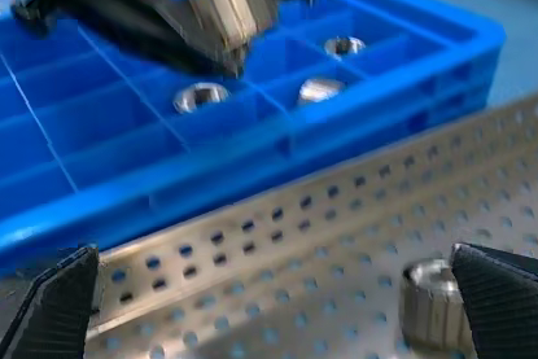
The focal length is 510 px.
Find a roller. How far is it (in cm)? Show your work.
Location: (431, 301)
Edge pixels: (421, 259), (439, 351)
Size in the image = sqrt((439 - 421)^2 + (351 - 259)^2) = 94 px
Physical size ≈ 3.7 cm
Distance from the camera = focal length * physical size / size in the image = 510 * 3.7 / 94 = 20.1 cm
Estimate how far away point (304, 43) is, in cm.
32.6
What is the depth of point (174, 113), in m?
0.306
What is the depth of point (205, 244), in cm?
21.8
